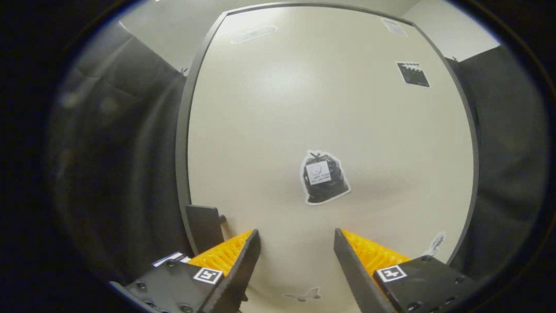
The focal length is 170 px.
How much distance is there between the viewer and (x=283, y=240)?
5.60 inches

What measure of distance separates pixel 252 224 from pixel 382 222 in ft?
0.401

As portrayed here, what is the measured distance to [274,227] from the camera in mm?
146

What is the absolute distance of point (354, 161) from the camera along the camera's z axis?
0.444 ft

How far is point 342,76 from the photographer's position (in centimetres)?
14.6

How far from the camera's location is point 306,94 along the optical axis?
0.152 m

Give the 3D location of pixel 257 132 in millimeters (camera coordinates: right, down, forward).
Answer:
(-19, -26, 159)

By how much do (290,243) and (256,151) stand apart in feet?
0.339

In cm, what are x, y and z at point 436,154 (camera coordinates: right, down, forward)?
(15.5, -0.5, 11.4)

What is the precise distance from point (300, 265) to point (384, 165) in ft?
0.451

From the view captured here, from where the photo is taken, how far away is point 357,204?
130mm

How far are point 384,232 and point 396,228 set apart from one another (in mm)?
13

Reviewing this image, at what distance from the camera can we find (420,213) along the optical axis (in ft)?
0.366

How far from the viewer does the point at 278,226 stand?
5.70 inches

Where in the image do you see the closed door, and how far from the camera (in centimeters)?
(328,126), 14.4 centimeters
